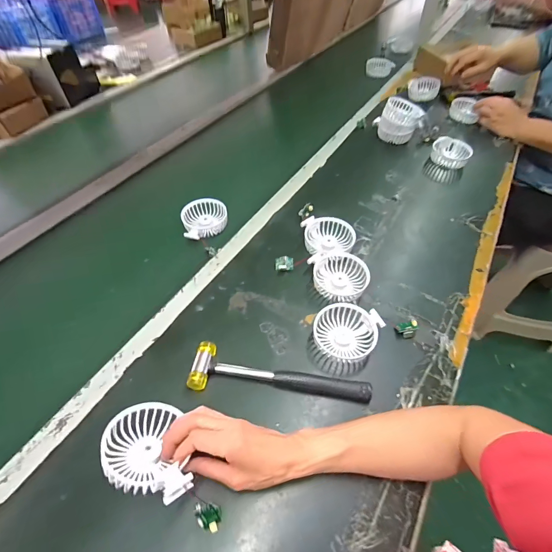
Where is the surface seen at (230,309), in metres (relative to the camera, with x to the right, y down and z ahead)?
(-0.072, 0.053, 0.523)

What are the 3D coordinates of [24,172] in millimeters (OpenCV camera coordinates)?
(-782, -321, 1069)

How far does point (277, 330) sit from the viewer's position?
19.74 inches

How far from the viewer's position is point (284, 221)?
25.71 inches

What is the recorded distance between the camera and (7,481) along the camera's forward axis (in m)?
0.39

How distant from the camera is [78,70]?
1041 mm

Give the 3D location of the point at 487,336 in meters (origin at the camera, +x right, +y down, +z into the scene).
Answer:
(0.790, 0.227, 1.208)

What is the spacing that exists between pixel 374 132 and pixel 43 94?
0.95 metres

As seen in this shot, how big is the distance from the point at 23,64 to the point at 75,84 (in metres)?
0.14

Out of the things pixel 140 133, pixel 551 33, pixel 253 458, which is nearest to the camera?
pixel 253 458

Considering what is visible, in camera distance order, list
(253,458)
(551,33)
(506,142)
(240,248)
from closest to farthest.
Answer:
(253,458) → (240,248) → (506,142) → (551,33)

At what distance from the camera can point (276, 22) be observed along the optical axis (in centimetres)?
103.5

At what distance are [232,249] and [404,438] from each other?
0.41m

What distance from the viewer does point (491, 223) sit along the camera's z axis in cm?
66.2

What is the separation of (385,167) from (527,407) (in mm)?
987

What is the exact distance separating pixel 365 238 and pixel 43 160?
107.7cm

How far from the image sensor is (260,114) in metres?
1.13

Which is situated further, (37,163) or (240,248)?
(37,163)

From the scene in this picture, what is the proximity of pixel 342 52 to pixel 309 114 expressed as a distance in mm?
222

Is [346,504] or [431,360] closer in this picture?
[346,504]

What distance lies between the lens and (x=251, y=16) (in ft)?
4.83

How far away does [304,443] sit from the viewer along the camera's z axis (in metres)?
0.36

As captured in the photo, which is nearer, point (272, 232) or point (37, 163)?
point (272, 232)
